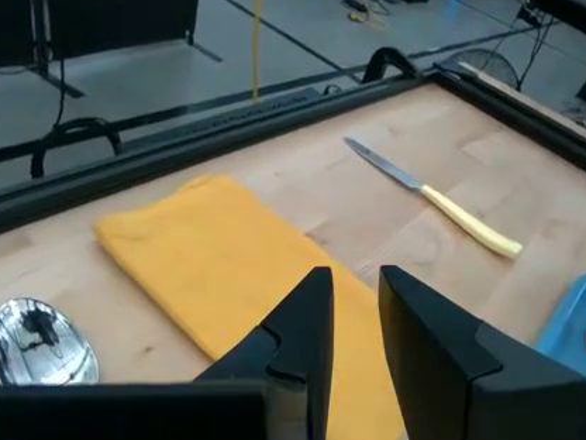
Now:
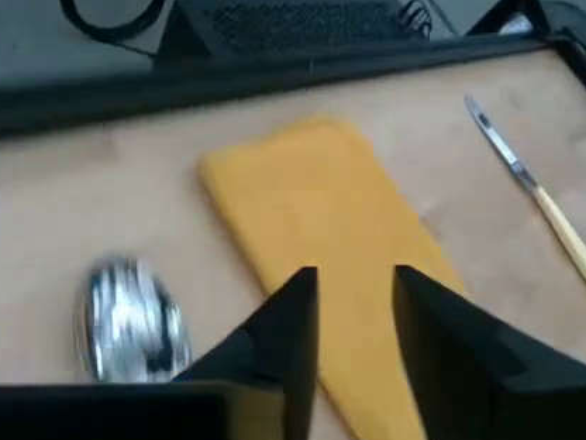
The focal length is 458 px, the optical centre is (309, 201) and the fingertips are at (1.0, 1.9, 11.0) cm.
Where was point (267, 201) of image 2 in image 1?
[156, 246]
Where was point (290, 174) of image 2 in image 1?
[175, 223]
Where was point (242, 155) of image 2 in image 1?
[130, 217]
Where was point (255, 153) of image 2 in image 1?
[141, 213]
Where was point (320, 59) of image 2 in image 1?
[196, 139]
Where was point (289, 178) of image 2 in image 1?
[174, 226]
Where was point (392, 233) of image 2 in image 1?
[279, 249]
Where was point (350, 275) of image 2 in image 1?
[240, 287]
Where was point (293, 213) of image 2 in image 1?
[183, 251]
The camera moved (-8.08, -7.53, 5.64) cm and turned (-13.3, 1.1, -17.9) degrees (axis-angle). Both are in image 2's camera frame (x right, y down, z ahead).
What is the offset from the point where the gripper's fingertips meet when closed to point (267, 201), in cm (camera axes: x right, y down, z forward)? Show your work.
Match in image 1: (156, 246)
Lens distortion: small
With the camera's turn undone = (156, 246) rotated by (13.3, -1.1, 17.9) degrees = (154, 89)
Disparity in x = 154 − 267 = -113 px
Pixels from centre = 154 − 309 = -155 px
Depth = (focal length × move right − pixels from centre × move ahead) ÷ disparity = (458 × (-8.08) − (-155) × 5.64) ÷ (-113) = (-3700.64 − (-874.2)) ÷ (-113) = -2826.44 ÷ (-113) = 25.0 cm
Right of the camera = (x − centre x) × depth ÷ focal length = (267 − 309) × 25.0 ÷ 458 = -2.3 cm
Down from the camera = (y − centre y) × depth ÷ focal length = (201 − 201) × 25.0 ÷ 458 = 0.0 cm
From the fingertips = (right, down, depth) − fingertips = (-2.3, 0.0, 25.0) − (1.0, 1.9, 11.0) = (-3.3, -1.9, 14.0) cm
Between the fingers? no
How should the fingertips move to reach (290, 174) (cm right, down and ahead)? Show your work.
Match in image 1: (175, 223)
Lens distortion: small
With the camera's turn undone = (175, 223) rotated by (13.3, -1.1, 17.9) degrees = (178, 72)
Disparity in x = 178 − 290 = -112 px
Pixels from centre = 178 − 309 = -131 px
Depth = (focal length × move right − pixels from centre × move ahead) ÷ disparity = (458 × (-8.08) − (-131) × 5.64) ÷ (-112) = (-3700.64 − (-738.84)) ÷ (-112) = -2961.8 ÷ (-112) = 26.4 cm
Right of the camera = (x − centre x) × depth ÷ focal length = (290 − 309) × 26.4 ÷ 458 = -1.1 cm
Down from the camera = (y − centre y) × depth ÷ focal length = (174 − 201) × 26.4 ÷ 458 = -1.6 cm
From the fingertips = (right, down, depth) − fingertips = (-1.1, -1.6, 26.4) − (1.0, 1.9, 11.0) = (-2.1, -3.5, 15.4) cm
Between the fingers? no
